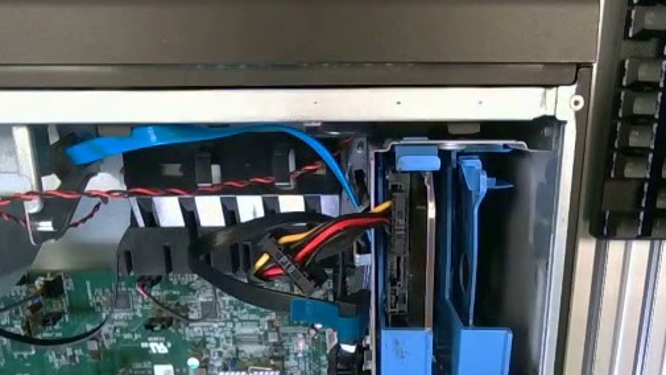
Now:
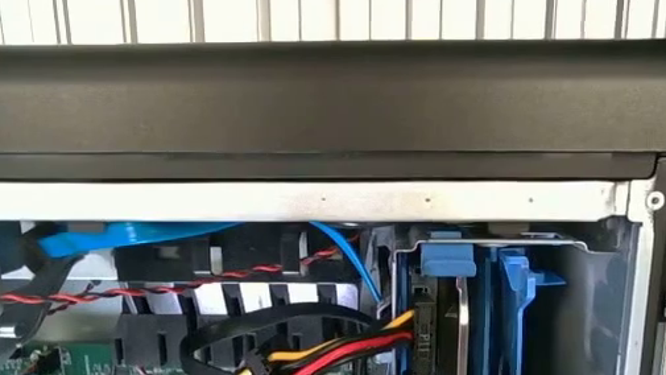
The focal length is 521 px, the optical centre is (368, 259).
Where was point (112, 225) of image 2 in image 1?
[137, 128]
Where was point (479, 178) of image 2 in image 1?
[439, 86]
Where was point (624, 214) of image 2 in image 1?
[553, 114]
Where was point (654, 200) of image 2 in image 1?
[576, 102]
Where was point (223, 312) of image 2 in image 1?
[221, 223]
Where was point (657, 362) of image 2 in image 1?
[599, 278]
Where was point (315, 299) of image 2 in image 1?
[302, 209]
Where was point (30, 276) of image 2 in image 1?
[57, 183]
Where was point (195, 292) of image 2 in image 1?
[197, 205]
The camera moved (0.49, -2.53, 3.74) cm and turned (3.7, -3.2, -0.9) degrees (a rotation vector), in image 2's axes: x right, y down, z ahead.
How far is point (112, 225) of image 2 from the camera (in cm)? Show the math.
In image 1: (137, 128)
Lens distortion: small
Corrected for the turn = (137, 128) rotated by (-3.7, 3.2, 0.9) degrees = (176, 163)
Parallax in x = 176 - 112 = 64 px
Pixels from centre = 176 - 368 = -192 px
Depth = (focal length * move right - pixels from centre * move ahead) / parallax = (521 * 0.49 - (-192) * 3.74) / 64 = (255.29 - (-718.08)) / 64 = 973.37 / 64 = 15.2 cm
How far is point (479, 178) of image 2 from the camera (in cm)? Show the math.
In image 1: (439, 86)
Lens distortion: small
Corrected for the turn = (439, 86) rotated by (-3.7, 3.2, 0.9) degrees = (470, 123)
Parallax in y = 123 - 178 = -55 px
Pixels from centre = 123 - 259 = -136 px
Depth = (focal length * move down - pixels from centre * move ahead) / parallax = (521 * (-2.53) - (-136) * 3.74) / (-55) = (-1318.13 - (-508.64)) / (-55) = -809.49 / (-55) = 14.7 cm
